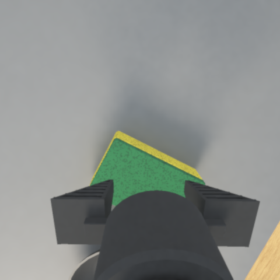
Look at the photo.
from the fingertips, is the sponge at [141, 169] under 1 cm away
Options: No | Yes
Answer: No
